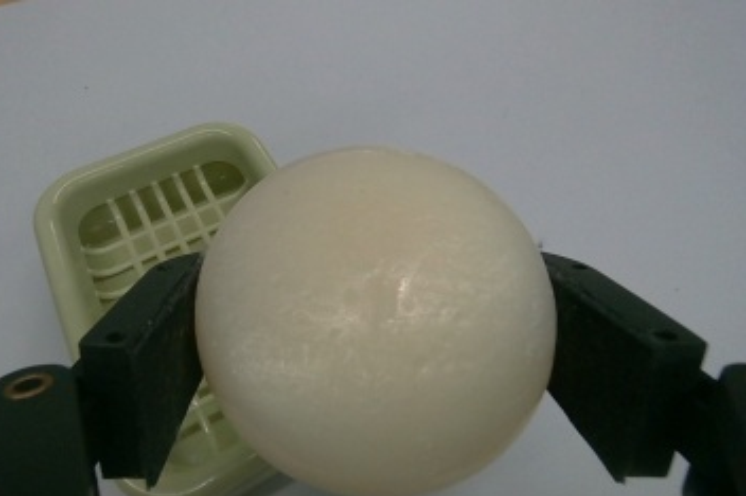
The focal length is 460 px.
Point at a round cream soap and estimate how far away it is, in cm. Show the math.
Position in the image: (376, 304)
Opposite edges: (196, 323), (554, 323)
Span in pixels = 554 − 196 = 358 px
True span ≈ 6.0 cm
Depth = focal length × true span / span in pixels = 460 × 6.0 / 358 = 7.7 cm
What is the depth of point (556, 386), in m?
0.09
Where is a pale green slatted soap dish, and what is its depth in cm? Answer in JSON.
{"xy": [132, 213], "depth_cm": 18.0}
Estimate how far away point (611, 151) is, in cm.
22.3
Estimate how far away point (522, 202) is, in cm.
20.6
